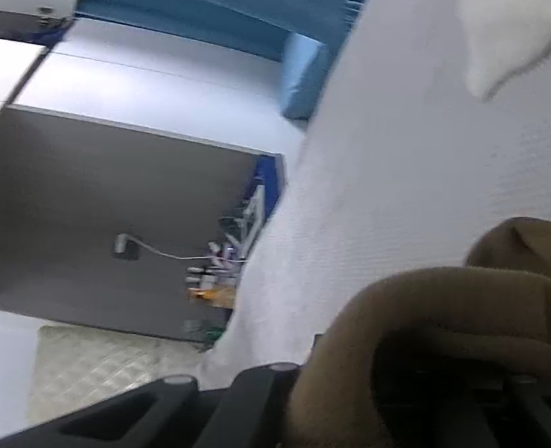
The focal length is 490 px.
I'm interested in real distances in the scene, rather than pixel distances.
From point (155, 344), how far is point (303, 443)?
4.590 ft

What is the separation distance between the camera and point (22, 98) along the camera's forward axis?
4.335ft

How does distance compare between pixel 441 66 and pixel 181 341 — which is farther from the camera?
pixel 181 341

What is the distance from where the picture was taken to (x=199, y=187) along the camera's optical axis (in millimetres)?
1534

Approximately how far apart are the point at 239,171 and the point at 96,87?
21.83 inches

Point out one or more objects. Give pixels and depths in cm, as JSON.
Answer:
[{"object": "grey cabinet", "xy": [12, 153], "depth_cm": 137.3}]

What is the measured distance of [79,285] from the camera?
1.476 m

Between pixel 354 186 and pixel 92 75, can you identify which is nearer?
pixel 354 186

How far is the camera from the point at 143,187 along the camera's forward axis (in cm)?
151.2

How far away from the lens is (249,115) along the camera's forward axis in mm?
1624

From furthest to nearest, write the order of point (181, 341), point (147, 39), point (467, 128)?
point (147, 39)
point (181, 341)
point (467, 128)

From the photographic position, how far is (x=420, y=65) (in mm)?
366

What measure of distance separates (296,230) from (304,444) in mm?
538

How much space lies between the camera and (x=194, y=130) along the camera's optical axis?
146.0 cm

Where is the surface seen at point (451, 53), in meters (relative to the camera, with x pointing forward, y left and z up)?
(0.320, -0.123, 0.124)

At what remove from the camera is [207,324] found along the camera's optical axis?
1.510 metres

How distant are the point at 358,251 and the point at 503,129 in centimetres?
19.9

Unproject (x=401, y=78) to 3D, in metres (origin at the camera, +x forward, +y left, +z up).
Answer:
(0.395, -0.105, 0.125)
